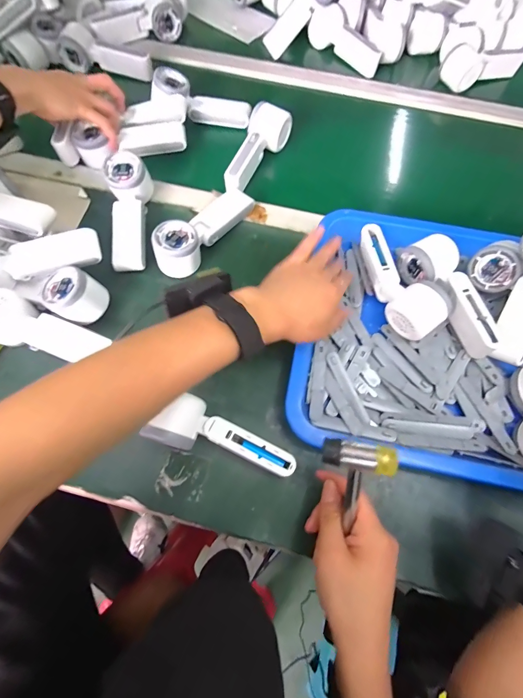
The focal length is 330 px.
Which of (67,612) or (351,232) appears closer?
(351,232)

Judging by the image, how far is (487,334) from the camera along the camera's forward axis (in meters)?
0.38

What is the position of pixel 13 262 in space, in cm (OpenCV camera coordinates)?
(-31.3, -10.8, 41.4)

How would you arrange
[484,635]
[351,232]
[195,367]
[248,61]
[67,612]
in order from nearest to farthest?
[195,367] < [484,635] < [351,232] < [67,612] < [248,61]

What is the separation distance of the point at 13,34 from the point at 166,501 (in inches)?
32.64

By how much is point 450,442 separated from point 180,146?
0.57 m

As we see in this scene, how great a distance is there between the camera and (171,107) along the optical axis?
1.781ft

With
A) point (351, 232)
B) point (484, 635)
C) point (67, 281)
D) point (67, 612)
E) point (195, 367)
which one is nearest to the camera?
point (195, 367)

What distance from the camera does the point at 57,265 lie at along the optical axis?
413 millimetres

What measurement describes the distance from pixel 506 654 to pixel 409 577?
0.09 m

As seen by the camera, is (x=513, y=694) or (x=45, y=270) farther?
(x=45, y=270)

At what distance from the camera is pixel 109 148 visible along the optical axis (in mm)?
506

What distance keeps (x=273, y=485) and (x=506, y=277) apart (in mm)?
382

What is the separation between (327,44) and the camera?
0.67 metres

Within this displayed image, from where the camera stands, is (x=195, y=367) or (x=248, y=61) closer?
(x=195, y=367)

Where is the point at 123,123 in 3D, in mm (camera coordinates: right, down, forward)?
(-224, -367, 530)

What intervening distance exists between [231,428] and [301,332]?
0.409 feet

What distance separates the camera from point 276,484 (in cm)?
36.8

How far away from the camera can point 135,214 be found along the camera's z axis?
46.7 centimetres

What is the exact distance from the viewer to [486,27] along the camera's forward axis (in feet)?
2.14

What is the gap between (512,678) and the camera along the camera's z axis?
0.898ft

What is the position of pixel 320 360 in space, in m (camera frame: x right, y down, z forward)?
(0.072, 0.015, 0.400)

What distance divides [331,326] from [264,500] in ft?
0.68
